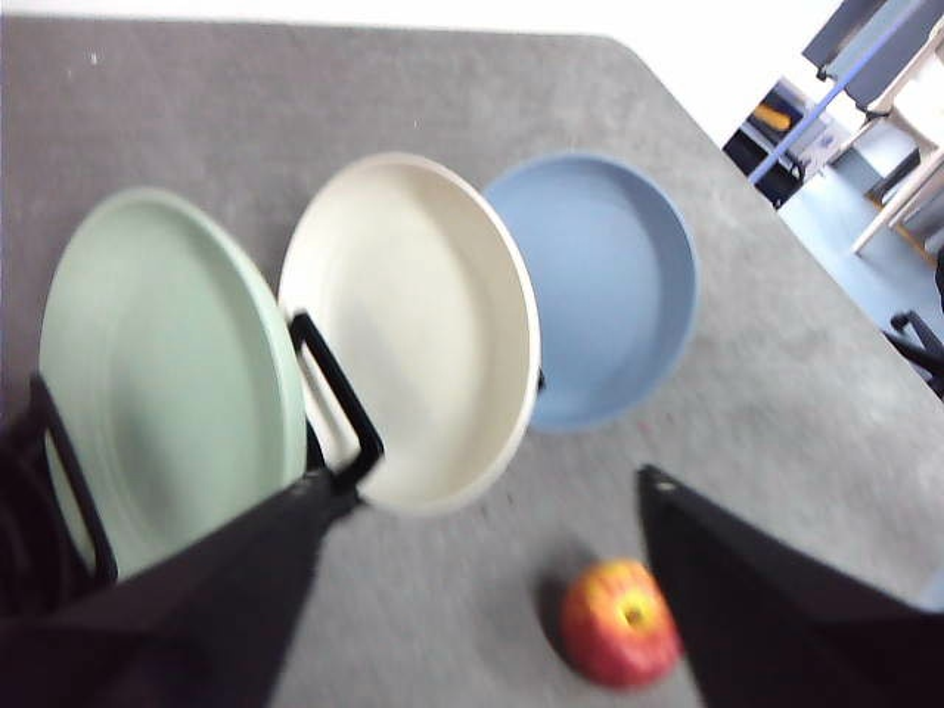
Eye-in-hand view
| tool-frame up/down offset to the apple (centimetres; positive means down) | +22.0 |
| the green plate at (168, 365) z-depth (centimetres) | 34.1 |
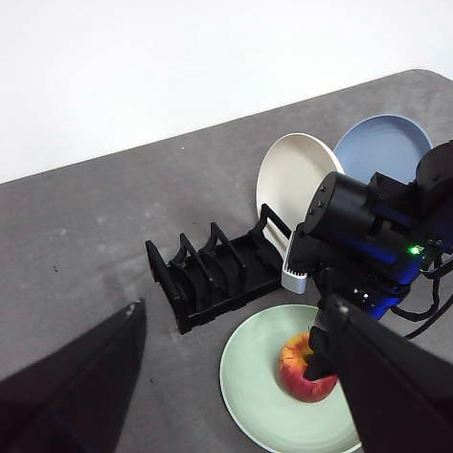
| tool-frame up/down offset to the apple (centimetres; use signs: + is down) | +24.7 |
| the apple z-depth (centimetres) | 50.4 |
